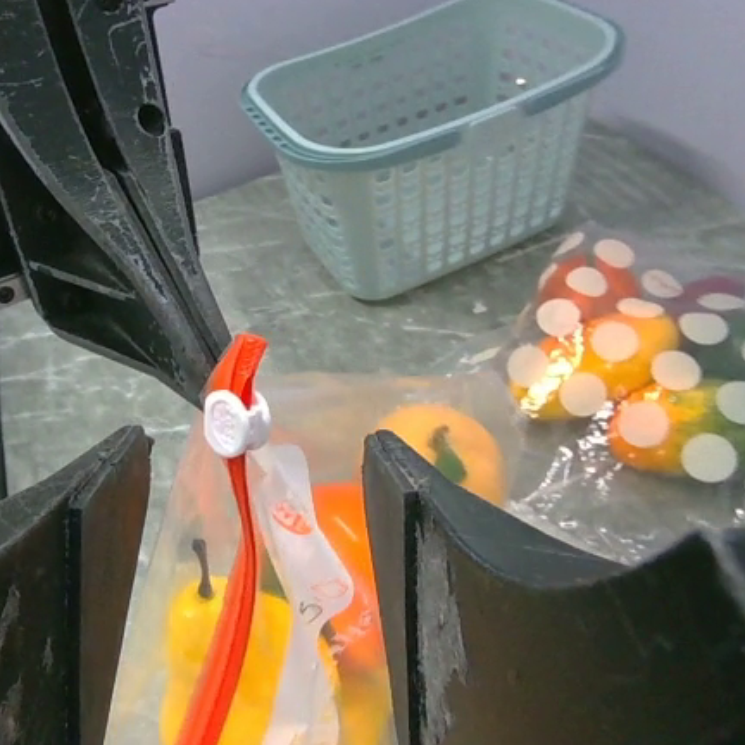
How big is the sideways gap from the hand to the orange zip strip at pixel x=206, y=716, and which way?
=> 1.9 centimeters left
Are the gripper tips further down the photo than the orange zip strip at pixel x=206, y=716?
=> no
